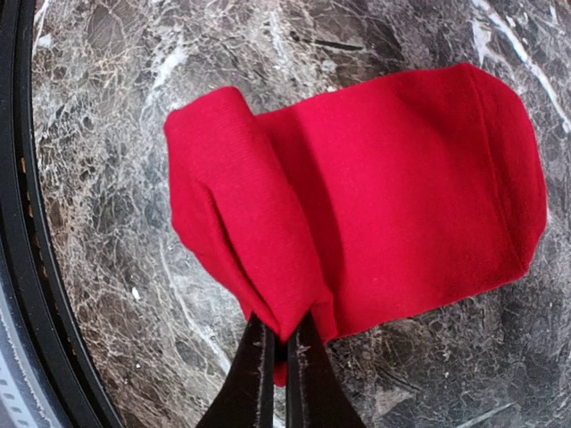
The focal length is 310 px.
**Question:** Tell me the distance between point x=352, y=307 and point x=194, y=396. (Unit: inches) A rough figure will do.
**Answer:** Roughly 3 in.

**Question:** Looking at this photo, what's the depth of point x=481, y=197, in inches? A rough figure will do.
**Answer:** Roughly 3 in.

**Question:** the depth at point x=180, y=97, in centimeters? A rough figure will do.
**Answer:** Roughly 10 cm.

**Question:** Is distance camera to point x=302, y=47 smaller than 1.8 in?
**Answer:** No.

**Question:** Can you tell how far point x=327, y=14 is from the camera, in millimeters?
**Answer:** Roughly 96 mm.

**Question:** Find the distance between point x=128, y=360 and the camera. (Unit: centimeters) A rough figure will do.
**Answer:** Roughly 11 cm.

